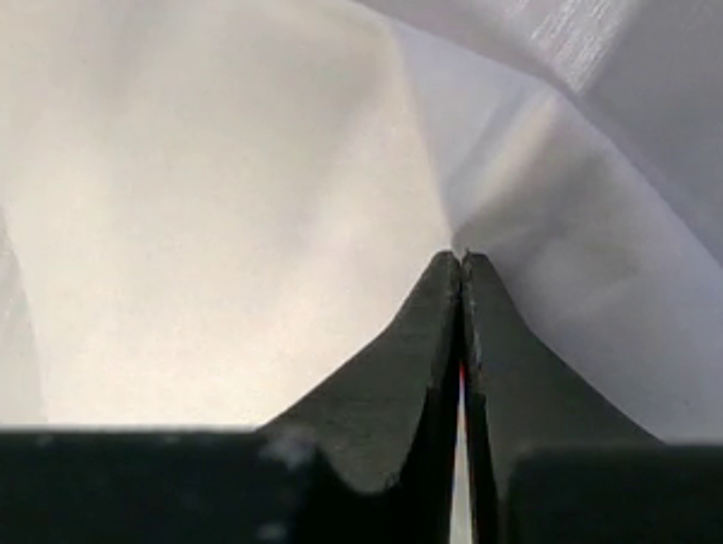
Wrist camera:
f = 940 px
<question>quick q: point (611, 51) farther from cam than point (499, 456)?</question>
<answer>Yes.</answer>
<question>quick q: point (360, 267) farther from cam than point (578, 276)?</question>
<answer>Yes.</answer>
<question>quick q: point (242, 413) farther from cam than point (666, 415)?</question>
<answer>Yes.</answer>
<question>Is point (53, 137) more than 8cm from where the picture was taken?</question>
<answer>Yes.</answer>
